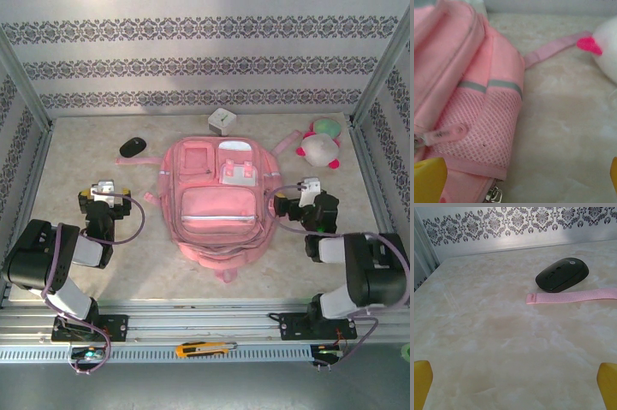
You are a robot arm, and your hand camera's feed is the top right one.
In terms of distance to the camera, between the point at <433, 96> and the point at <573, 55> the larger belongs to the point at <573, 55>.
The difference in camera distance, the point at <436, 11> minus the point at <507, 165>, is 39 mm.
Seen from the camera, the point at <557, 59> lies at a depth of 278 mm.
For the point at <562, 136> versus the point at <498, 183>, the deeper object is the point at <562, 136>.
The point at <507, 165> and the point at <433, 96> are 85 mm apart.
